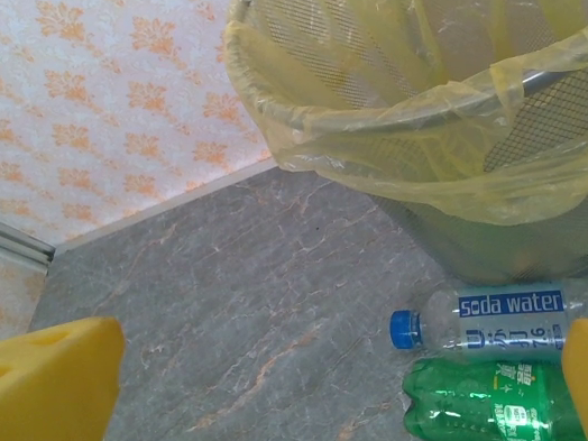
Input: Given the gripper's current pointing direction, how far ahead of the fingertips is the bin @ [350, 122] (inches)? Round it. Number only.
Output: 4
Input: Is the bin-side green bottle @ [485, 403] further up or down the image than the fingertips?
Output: down
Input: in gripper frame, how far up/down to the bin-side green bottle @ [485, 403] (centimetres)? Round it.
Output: down by 20
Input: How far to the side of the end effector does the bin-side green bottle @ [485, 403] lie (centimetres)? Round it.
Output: right by 10
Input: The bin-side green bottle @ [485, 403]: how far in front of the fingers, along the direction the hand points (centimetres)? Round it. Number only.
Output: 13
